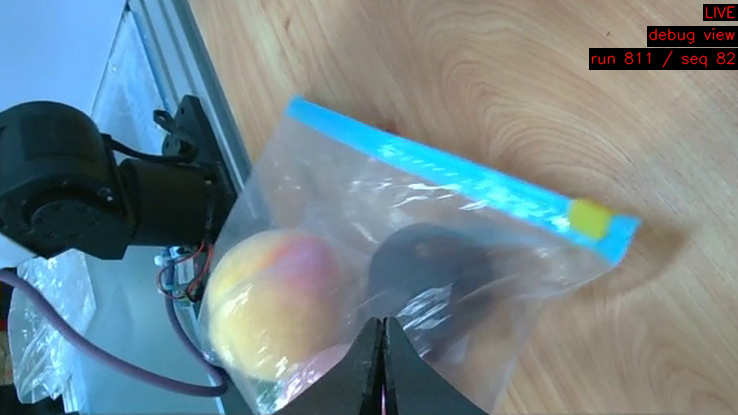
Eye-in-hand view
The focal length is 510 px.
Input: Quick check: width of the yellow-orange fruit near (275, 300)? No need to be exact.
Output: I'd estimate 7 centimeters.
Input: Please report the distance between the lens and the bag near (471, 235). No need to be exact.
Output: Depth: 23 centimeters.
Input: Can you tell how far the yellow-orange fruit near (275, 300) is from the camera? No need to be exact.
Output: Maybe 23 centimeters.
